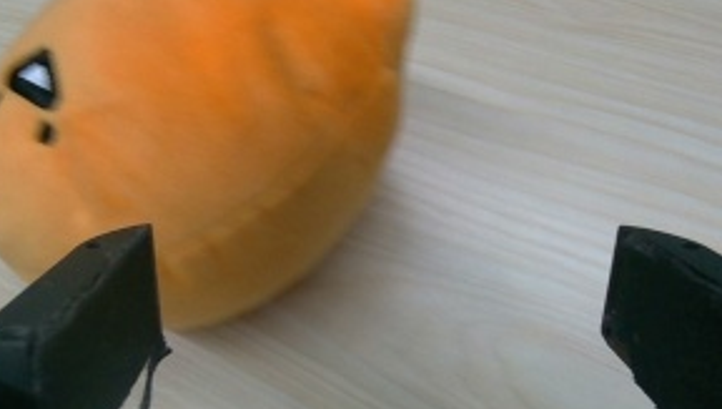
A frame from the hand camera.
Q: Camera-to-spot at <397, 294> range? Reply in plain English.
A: Along the camera's viewing axis, the spot at <397, 294> is 20.5 cm out.
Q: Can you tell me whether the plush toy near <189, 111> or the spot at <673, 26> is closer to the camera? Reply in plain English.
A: From the camera's viewpoint, the closer of the plush toy near <189, 111> and the spot at <673, 26> is the plush toy near <189, 111>.
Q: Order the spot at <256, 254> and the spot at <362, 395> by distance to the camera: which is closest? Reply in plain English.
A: In the depth comparison of the spot at <256, 254> and the spot at <362, 395>, the closer one is the spot at <256, 254>.
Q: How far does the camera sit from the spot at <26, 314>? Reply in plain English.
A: In camera coordinates, the spot at <26, 314> has a depth of 6.3 cm.
